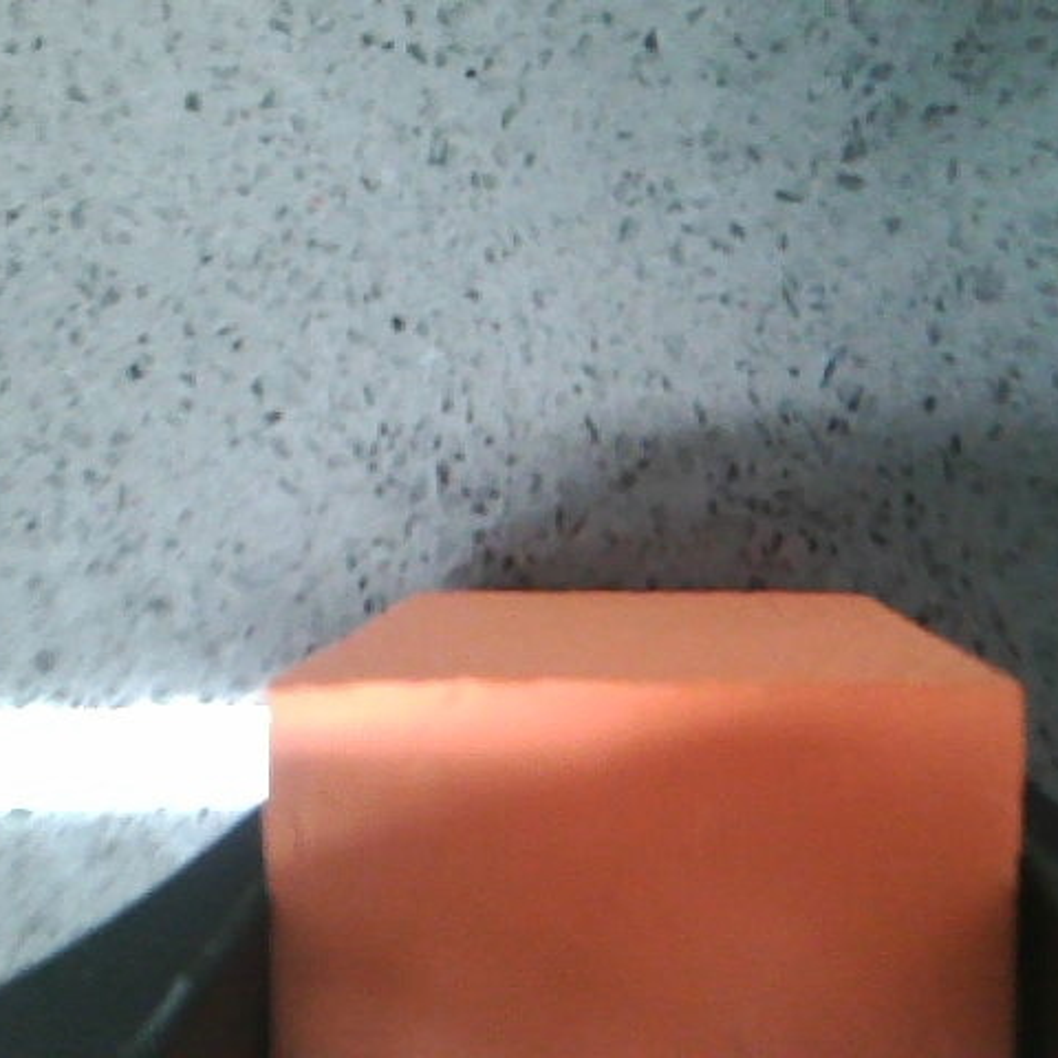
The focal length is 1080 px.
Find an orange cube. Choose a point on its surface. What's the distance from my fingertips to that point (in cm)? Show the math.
Where the fingertips would meet: at (666, 801), depth ≈ 11.7 cm
Orange cube: at (646, 860), depth ≈ 8.2 cm
Ahead = object depth − fingertip depth = 8.2 − 11.7 = -3.5 cm
Right of the fingertips ≈ -0.2 cm
Down from the fingertips ≈ -0.5 cm
Total distance = √(ahead² + right² + down²) = √((-3.5)² + (-0.2)² + (-0.5)²) = 3.5 cm
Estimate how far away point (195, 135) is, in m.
0.144
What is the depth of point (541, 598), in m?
0.136
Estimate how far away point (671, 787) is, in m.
0.081
